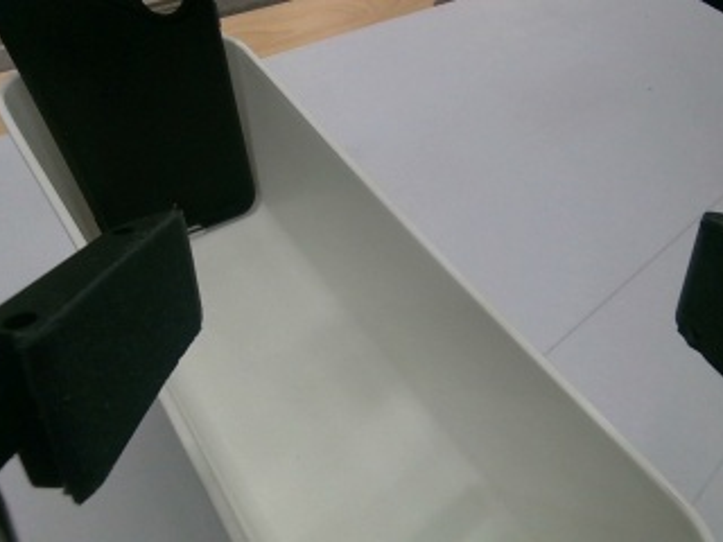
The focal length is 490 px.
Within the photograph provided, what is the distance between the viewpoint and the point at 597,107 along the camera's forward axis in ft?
1.261

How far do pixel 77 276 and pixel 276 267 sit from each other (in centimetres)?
19.8

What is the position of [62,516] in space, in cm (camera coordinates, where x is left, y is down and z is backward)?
(11.2, 9.3, -19.5)

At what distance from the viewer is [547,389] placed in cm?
14.5

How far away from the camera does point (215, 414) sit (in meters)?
0.220

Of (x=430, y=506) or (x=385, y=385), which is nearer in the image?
(x=430, y=506)

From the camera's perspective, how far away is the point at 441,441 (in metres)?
0.216

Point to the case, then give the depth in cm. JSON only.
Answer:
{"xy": [125, 107], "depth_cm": 22.1}

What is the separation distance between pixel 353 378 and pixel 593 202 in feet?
0.677

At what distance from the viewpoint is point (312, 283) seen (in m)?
0.261

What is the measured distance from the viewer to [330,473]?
0.682ft

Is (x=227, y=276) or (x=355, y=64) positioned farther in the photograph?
(x=355, y=64)

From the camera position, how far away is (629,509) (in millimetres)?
135

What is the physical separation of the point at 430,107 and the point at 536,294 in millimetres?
173

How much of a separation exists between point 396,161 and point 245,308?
0.144m

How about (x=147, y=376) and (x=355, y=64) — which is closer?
(x=147, y=376)

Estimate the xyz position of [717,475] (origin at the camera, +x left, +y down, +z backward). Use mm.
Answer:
(-170, 98, -217)

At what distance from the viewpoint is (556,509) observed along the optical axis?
0.168 m
